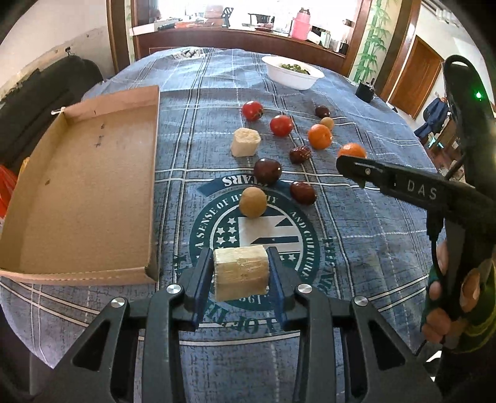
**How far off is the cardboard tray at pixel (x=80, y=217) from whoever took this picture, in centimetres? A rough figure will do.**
around 15 cm

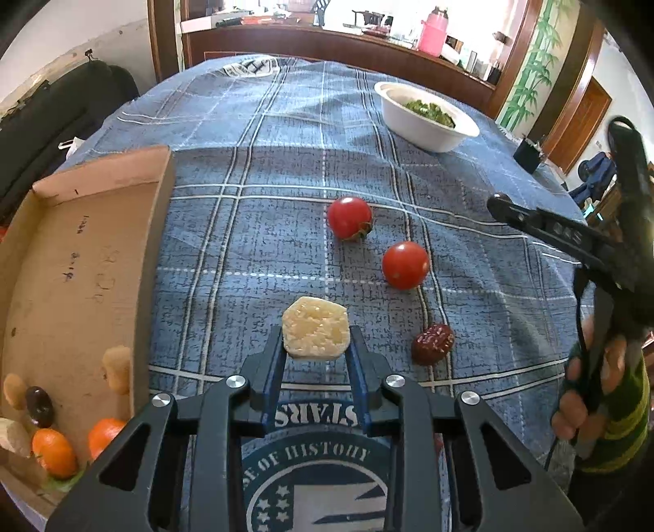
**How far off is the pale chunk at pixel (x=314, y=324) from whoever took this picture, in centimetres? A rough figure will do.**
around 11 cm

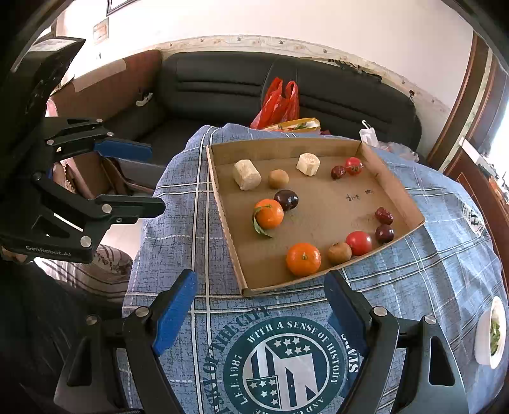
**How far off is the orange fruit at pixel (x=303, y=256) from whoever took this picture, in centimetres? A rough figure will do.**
around 19 cm

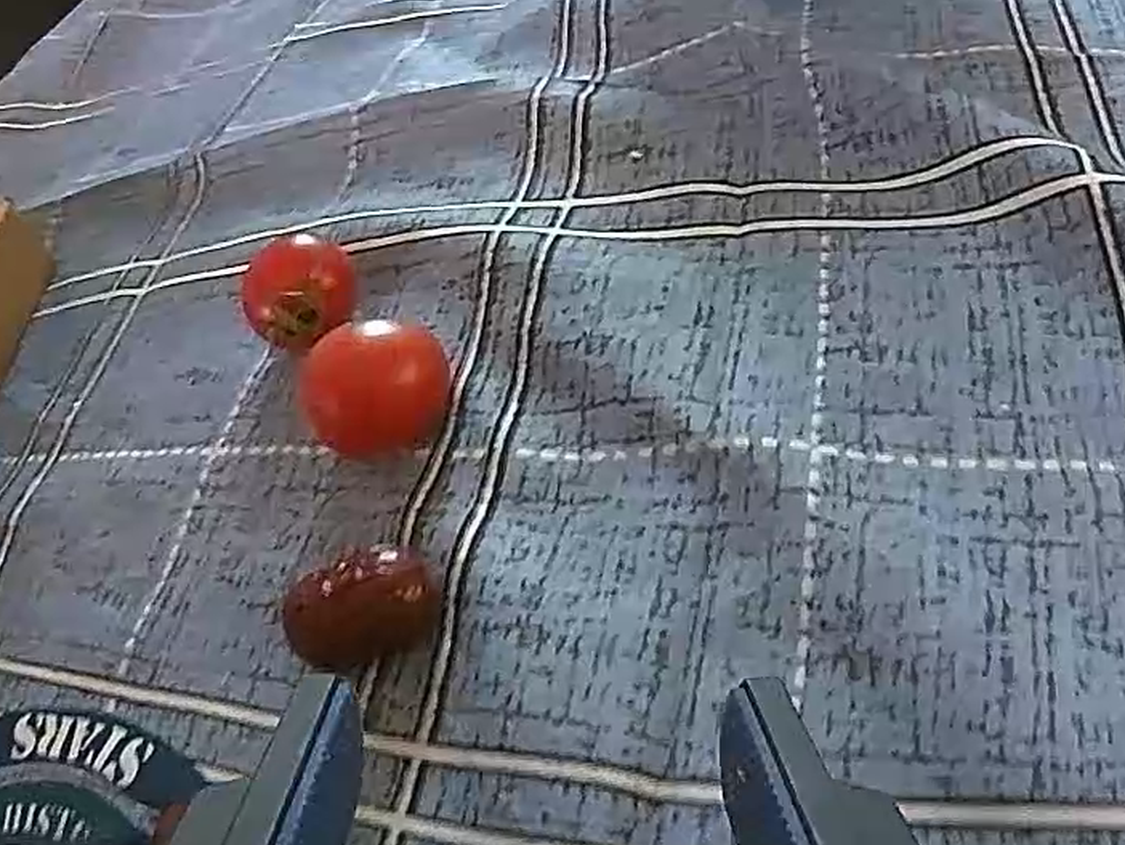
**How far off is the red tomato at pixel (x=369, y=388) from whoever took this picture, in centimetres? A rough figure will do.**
around 22 cm

